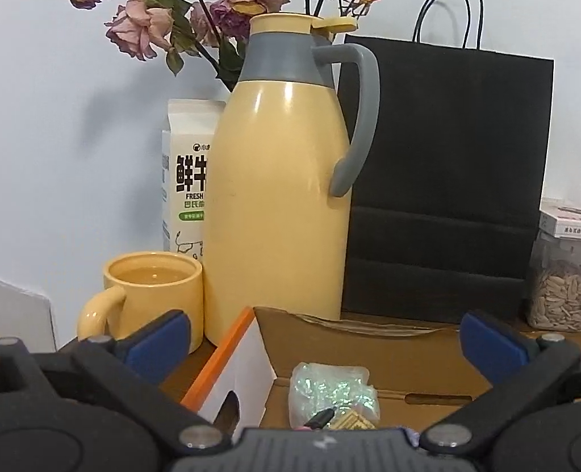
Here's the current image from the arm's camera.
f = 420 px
Say whether point column 401, row 129 is located less than 0.8m from the camera that shot this.

yes

how far behind point column 132, row 4, depth-wise, is point column 547, row 288 in meters?

0.076m

Not the pixel distance, the real one: how far is point column 547, row 288 from point column 401, row 129 in meters?

0.263m

What is the true 3D distance from point column 132, row 4 to point column 522, row 109 in meters?

0.439m

For point column 553, row 395 and point column 522, row 109, which is farther from the camera?

point column 522, row 109

Tell me the distance from the viewpoint to point column 354, row 262. Use meters.

0.499m

how far away is point column 186, row 122 from the camera in this shot
Use meters.

0.451m

Distance of point column 553, row 395 relative to point column 186, row 122 in meters?

0.445m

